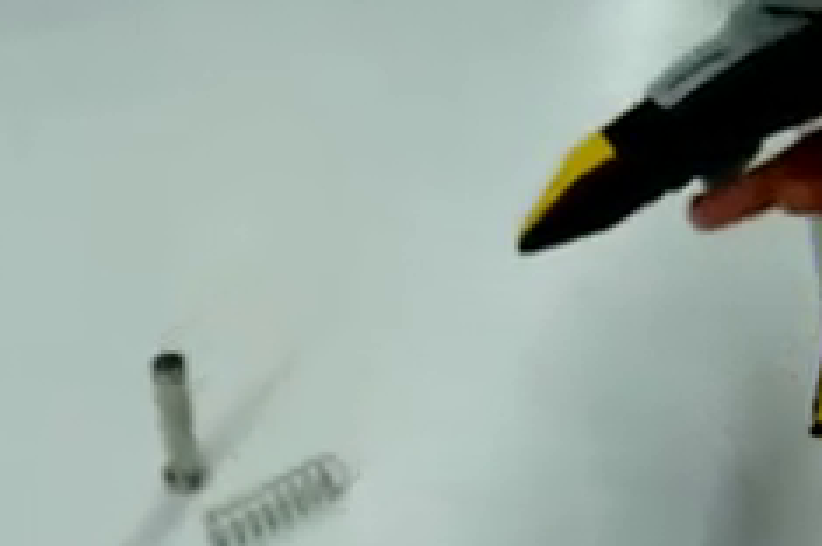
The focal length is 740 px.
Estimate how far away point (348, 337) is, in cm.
32.2
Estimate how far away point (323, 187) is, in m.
0.413
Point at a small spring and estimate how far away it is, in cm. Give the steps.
Pixel: (253, 519)
Edge pixels: (209, 541), (346, 470)
Apparent span = √((346 − 209)² + (541 − 470)²) = 154 px
True span ≈ 5.6 cm
Depth = focal length × true span / apparent span = 740 × 5.6 / 154 = 26.9 cm
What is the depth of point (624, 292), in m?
0.364
